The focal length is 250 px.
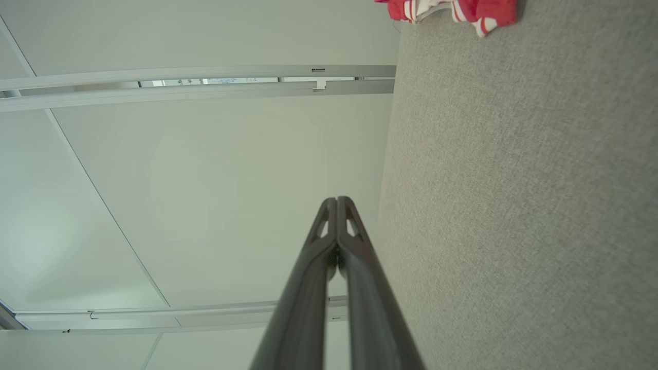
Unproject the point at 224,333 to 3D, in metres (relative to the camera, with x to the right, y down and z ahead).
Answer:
(-0.529, 0.767, 1.277)

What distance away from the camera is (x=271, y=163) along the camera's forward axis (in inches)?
32.87

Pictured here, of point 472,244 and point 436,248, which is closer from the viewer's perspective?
point 472,244

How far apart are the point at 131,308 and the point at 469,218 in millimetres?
1607

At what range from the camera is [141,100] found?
0.694 m

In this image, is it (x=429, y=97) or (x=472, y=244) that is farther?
(x=429, y=97)

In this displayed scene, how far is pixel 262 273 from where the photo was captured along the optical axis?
3.709 feet

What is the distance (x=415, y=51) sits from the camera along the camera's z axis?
1.017ft

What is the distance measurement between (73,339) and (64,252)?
0.589 meters

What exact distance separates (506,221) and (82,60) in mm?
965

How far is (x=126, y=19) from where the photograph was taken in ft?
1.956

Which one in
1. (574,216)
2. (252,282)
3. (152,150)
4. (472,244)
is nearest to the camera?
(574,216)

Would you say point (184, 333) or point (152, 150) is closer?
point (152, 150)

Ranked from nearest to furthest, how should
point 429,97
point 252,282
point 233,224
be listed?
1. point 429,97
2. point 233,224
3. point 252,282

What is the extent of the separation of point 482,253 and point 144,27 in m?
0.836

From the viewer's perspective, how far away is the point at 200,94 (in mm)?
690

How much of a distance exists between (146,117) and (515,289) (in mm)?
905

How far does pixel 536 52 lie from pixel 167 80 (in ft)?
2.589

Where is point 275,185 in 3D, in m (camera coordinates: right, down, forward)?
(-0.183, 0.006, 0.881)

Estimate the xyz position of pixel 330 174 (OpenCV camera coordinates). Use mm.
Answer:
(8, -30, 871)

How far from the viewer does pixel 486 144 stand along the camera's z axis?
188mm

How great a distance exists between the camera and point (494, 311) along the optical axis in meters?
0.192

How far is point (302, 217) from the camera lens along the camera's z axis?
966 millimetres
